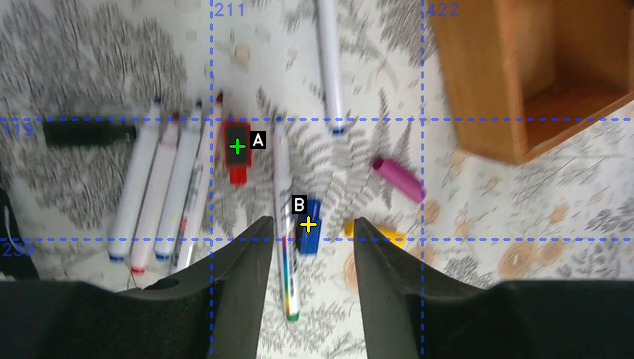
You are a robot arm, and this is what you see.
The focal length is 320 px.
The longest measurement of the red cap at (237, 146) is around 0.04 m.
